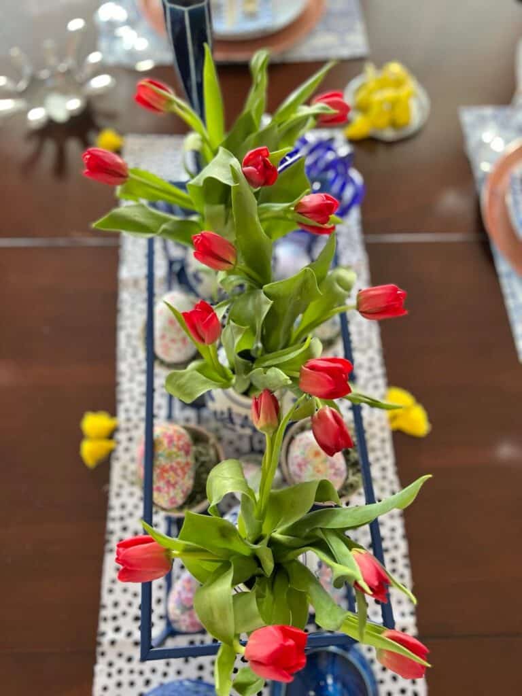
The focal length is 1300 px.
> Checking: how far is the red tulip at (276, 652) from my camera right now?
99 cm
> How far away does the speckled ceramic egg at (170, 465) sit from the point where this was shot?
137 cm
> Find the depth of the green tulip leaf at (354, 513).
114 cm
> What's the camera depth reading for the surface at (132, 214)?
130 cm
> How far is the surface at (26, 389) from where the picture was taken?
158 cm
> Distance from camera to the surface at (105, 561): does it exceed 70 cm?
yes
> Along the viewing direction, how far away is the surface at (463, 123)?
181 cm
